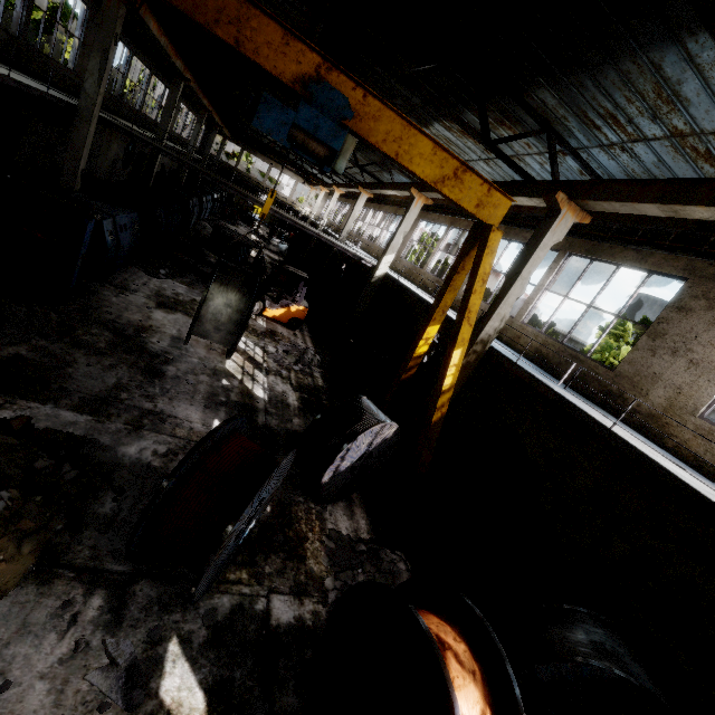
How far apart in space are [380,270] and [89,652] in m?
15.8

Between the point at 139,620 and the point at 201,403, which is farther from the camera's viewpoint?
the point at 201,403

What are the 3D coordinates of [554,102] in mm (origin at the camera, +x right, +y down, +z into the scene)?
(4611, -5969, 8359)

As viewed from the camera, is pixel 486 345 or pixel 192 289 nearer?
pixel 486 345

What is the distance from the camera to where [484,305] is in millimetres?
14219

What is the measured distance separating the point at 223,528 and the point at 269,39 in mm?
7239

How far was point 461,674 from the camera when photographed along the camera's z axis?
3.33 meters

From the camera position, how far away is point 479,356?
31.2 feet

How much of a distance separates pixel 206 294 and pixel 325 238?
1235cm

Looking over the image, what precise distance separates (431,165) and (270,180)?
250ft

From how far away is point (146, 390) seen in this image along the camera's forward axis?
7.53 meters

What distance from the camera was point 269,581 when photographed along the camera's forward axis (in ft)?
17.0

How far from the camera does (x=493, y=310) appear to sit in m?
9.10

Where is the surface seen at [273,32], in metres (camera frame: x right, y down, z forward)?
(-1.35, -5.21, 5.74)

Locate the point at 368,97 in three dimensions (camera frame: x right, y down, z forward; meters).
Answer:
(0.19, -4.66, 6.42)

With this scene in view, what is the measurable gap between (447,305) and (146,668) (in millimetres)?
8363

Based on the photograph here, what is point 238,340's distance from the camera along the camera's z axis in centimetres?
670

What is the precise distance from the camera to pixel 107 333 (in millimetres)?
8641

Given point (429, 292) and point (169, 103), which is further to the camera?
point (169, 103)

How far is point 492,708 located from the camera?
3.31 metres

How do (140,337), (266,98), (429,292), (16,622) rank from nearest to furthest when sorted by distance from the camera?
1. (16,622)
2. (266,98)
3. (140,337)
4. (429,292)

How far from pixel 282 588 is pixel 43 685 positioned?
2.65 meters

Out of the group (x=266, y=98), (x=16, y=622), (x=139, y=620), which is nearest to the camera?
(x=16, y=622)
